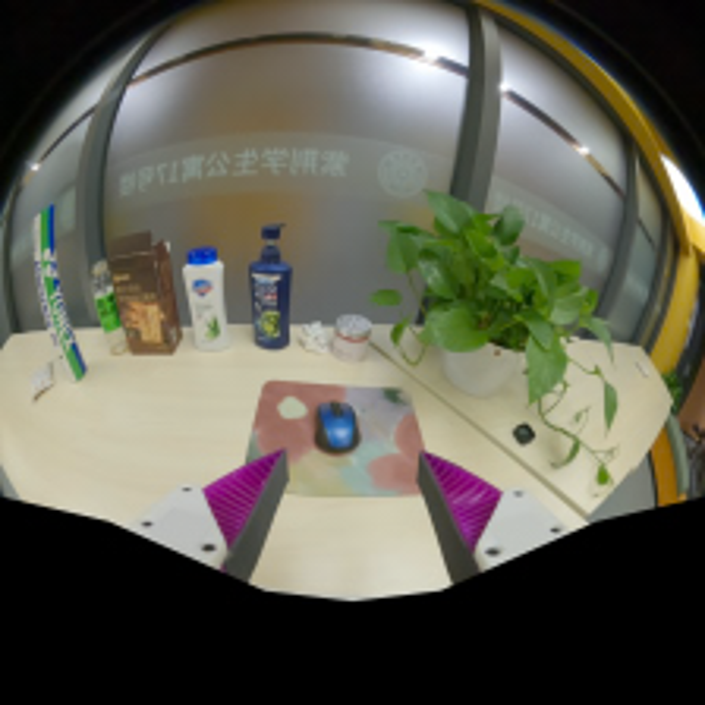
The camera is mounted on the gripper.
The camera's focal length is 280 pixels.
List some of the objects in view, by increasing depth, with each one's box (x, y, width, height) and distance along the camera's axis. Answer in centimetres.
- brown box: [107, 233, 76, 123], 35.7 cm
- floral mouse pad: [245, 381, 177, 116], 36.0 cm
- blue computer mouse: [315, 403, 44, 50], 36.5 cm
- small black object: [513, 425, 22, 19], 41.0 cm
- white bottle with blue cap: [183, 245, 47, 104], 41.6 cm
- green potted plant: [381, 192, 236, 293], 41.6 cm
- dark blue pump bottle: [249, 223, 44, 126], 44.5 cm
- small round jar: [330, 315, 41, 47], 50.2 cm
- crumpled white tissue: [299, 321, 31, 31], 54.3 cm

